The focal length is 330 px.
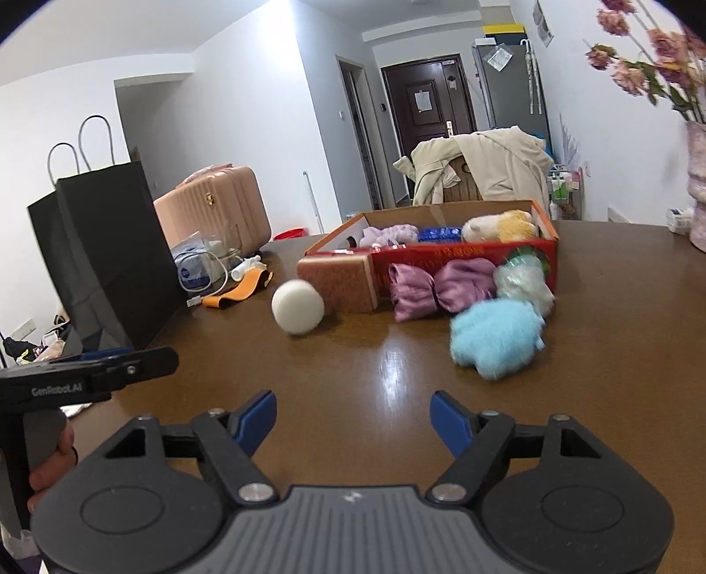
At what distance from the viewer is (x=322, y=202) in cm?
294.8

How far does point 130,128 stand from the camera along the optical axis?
3183 millimetres

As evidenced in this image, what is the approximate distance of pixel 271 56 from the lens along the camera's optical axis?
2239 millimetres

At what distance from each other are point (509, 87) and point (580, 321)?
2915 millimetres

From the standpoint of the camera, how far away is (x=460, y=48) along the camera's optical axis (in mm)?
3137

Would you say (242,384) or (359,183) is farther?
(359,183)

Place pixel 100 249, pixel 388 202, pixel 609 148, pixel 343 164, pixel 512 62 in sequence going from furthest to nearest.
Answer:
1. pixel 388 202
2. pixel 343 164
3. pixel 512 62
4. pixel 609 148
5. pixel 100 249

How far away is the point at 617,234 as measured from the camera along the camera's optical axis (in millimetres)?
460

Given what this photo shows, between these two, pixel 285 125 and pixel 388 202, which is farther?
pixel 388 202

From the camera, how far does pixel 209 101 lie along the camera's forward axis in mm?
2682

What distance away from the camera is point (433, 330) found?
34.4 centimetres

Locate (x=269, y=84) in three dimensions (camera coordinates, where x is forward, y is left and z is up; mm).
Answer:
(2416, 804, 2184)

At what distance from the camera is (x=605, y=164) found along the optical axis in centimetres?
104.3

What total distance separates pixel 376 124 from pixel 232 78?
197.5 cm

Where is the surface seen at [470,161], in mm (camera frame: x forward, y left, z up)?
(1025, -411, 561)

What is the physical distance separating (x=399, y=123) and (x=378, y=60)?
3.530 feet

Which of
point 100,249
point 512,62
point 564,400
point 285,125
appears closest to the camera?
point 564,400

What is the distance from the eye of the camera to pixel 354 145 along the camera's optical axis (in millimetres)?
3219

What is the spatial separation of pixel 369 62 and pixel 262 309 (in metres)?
4.631

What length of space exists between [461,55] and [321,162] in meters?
2.823

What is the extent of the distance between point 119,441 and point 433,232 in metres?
0.552

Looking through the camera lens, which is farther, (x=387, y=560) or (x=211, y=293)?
(x=211, y=293)

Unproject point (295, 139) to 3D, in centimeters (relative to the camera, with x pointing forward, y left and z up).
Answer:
(266.7, 55.3, 165.0)
